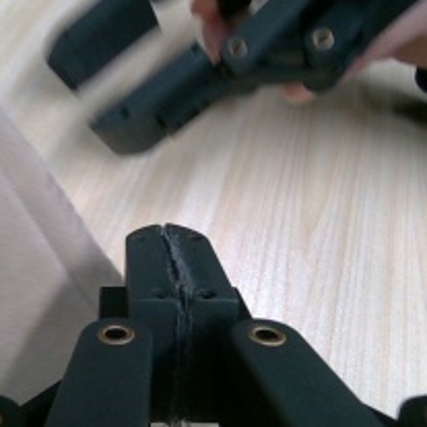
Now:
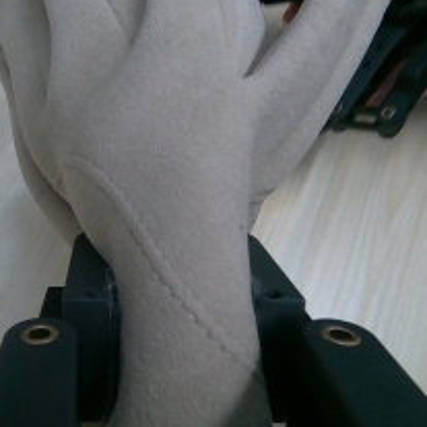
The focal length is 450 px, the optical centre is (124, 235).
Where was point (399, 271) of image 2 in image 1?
[326, 310]
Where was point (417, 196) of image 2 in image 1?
[339, 207]
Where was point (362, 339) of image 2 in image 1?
on the gripper
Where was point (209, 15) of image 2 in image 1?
out of view
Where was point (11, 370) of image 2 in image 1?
on the gripper
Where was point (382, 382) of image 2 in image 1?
on the gripper
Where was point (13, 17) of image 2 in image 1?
out of view
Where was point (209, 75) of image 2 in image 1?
out of view
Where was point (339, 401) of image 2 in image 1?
on the gripper
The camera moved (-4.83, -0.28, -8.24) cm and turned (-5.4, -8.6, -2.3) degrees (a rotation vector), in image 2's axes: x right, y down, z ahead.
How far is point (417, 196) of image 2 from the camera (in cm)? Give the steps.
In image 1: (339, 207)
Lens distortion: small
With the camera's turn undone = (339, 207) rotated by (5.4, 8.6, 2.3) degrees = (434, 170)
Parallax in y = 170 - 196 = -26 px
Pixels from centre = 170 - 235 = -65 px
Depth = (focal length · move down - pixels from centre · move ahead) / parallax = (450 · (-0.28) - (-65) · (-8.24)) / (-26) = (-126 - 535.6) / (-26) = -661.6 / (-26) = 25.4 cm
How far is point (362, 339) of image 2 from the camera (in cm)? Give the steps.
In image 1: it moves with the camera, so can't triangulate
Depth by eye ≈ 7.1 cm
